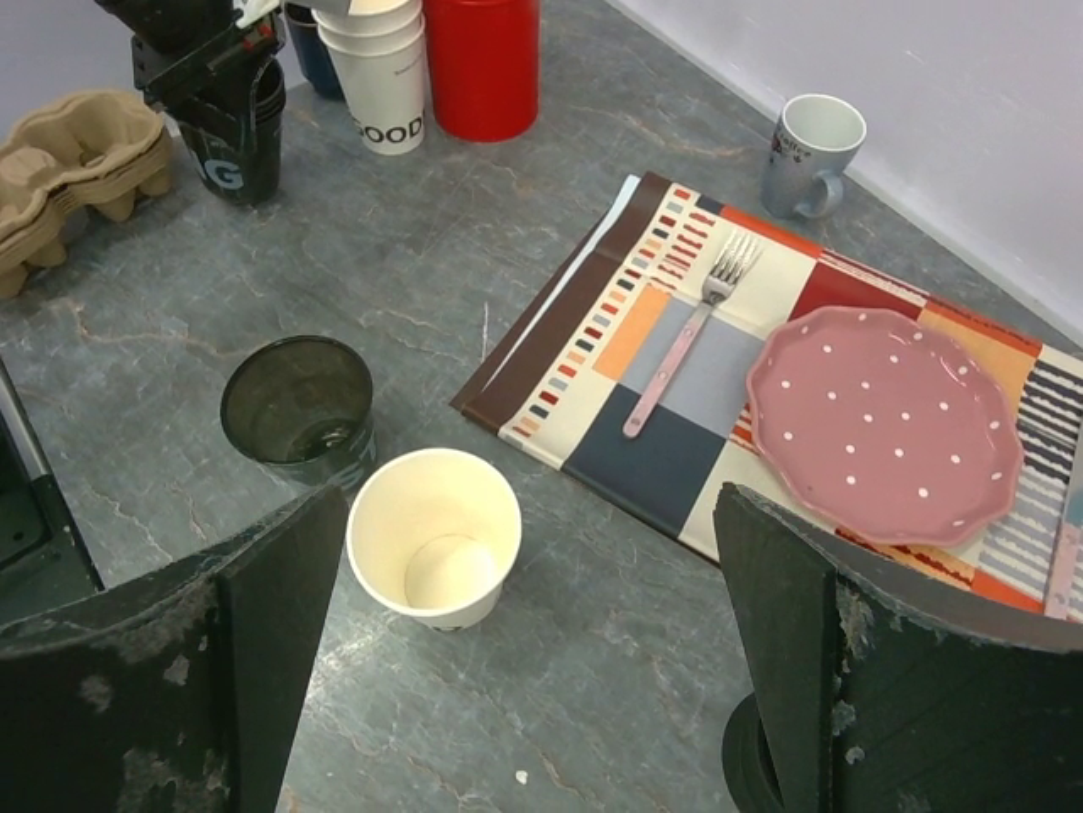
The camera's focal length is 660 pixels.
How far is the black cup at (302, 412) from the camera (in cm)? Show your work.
Real size ≈ 9.0 cm
Edges: (291, 478), (315, 338)
Apparent size = √((315 − 291)² + (478 − 338)²) = 142 px
Distance from the camera = focal length × real size / apparent size = 660 × 9.0 / 142 = 41.8 cm
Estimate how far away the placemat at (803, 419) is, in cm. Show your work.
Real size ≈ 41.4 cm
Edges: (533, 301), (1054, 529)
Apparent size = √((1054 − 533)² + (529 − 301)²) = 569 px
Distance from the camera = focal length × real size / apparent size = 660 × 41.4 / 569 = 48.0 cm
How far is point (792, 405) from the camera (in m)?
0.492
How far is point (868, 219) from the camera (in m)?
0.604
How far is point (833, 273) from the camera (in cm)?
55.7
